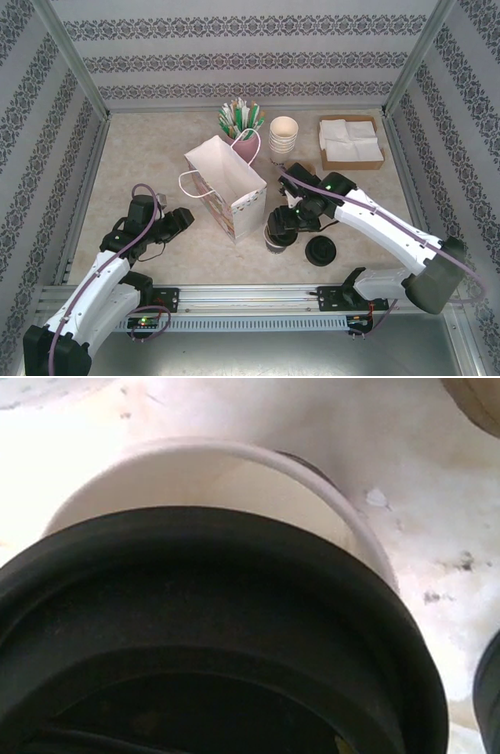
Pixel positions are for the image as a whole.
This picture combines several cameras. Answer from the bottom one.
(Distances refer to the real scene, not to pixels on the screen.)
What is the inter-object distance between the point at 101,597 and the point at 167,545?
0.48 inches

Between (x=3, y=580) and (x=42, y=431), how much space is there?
16.9 cm

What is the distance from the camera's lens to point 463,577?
22.0 centimetres

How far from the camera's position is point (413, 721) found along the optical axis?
98mm

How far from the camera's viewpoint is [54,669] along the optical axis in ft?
0.24

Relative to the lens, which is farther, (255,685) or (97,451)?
(97,451)

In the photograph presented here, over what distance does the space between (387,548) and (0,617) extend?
6.47 inches

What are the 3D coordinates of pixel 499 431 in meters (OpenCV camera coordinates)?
(0.056, -0.030, 0.139)

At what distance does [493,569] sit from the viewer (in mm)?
217

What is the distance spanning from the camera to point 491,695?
20.6cm

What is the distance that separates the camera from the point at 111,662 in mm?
73

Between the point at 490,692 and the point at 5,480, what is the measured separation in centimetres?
21.2

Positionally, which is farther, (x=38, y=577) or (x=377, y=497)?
(x=377, y=497)

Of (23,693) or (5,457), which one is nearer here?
(23,693)

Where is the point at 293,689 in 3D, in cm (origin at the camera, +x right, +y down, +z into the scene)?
(0.6, 1.6, 7.6)

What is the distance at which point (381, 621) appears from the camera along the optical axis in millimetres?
89

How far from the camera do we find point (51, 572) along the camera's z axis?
82 millimetres

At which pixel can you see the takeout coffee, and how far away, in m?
(179,747), 0.081 m
